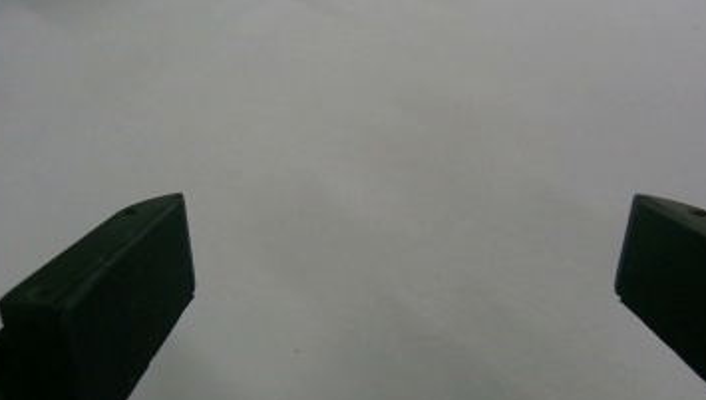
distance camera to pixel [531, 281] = 17.0 cm
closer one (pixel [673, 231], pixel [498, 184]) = Pixel [673, 231]
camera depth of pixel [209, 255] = 19.1 cm
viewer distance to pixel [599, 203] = 18.2 cm
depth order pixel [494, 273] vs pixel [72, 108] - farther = Pixel [72, 108]
